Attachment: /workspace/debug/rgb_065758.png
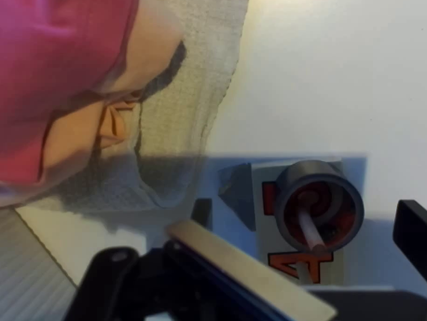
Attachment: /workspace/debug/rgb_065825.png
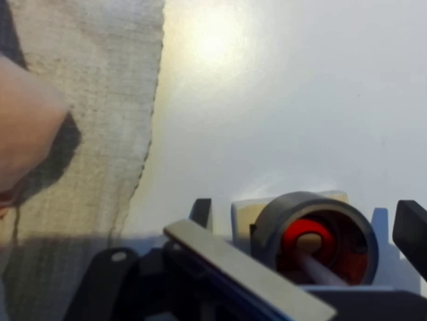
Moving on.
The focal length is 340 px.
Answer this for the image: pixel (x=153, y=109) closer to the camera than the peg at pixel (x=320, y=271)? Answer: no
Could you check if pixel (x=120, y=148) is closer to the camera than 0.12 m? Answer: no
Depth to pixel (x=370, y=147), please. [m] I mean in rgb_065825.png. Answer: 0.168
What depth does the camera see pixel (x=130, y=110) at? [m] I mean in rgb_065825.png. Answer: 0.156
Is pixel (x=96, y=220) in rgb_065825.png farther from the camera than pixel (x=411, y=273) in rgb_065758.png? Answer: no
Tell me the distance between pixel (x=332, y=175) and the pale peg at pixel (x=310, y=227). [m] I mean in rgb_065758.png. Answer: 0.029
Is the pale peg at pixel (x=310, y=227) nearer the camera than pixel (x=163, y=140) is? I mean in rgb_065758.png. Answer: yes
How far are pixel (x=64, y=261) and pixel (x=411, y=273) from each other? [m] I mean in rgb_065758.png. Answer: 0.233
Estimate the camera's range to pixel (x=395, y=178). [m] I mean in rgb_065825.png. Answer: 0.169
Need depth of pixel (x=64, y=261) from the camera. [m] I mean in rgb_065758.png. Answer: 0.237
